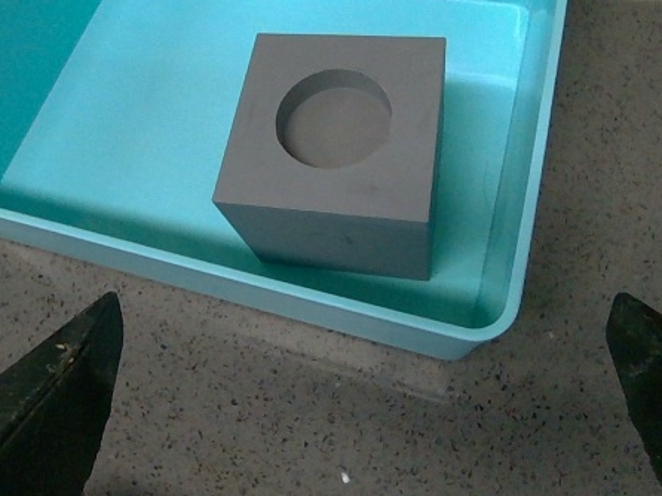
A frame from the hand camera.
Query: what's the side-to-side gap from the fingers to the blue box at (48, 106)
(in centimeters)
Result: left 18.4
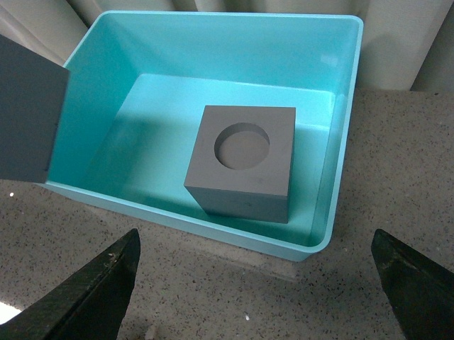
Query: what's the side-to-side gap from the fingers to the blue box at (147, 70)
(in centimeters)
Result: left 13.5
